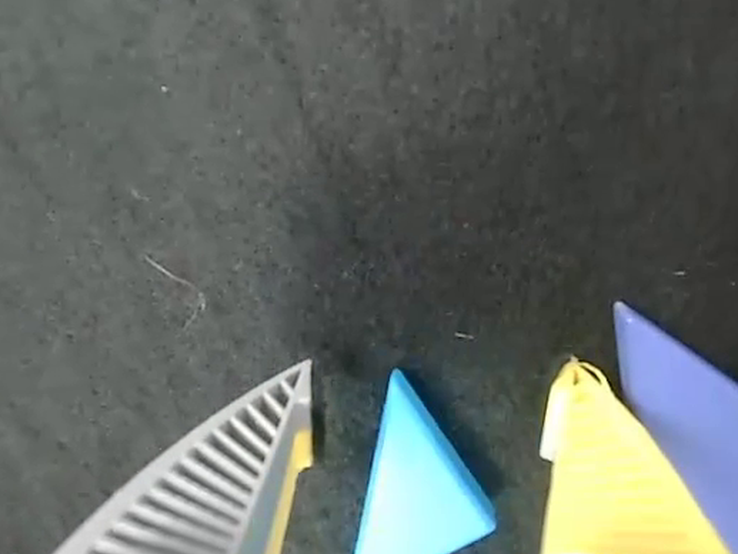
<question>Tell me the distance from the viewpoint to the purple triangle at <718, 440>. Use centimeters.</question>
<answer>11.0 cm</answer>
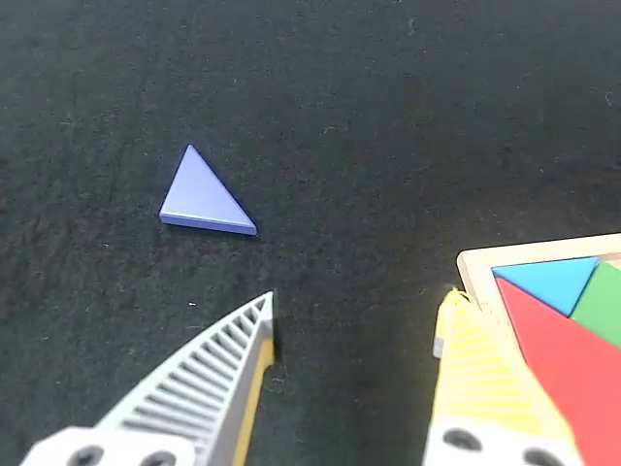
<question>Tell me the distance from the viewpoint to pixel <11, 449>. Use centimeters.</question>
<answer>16.0 cm</answer>
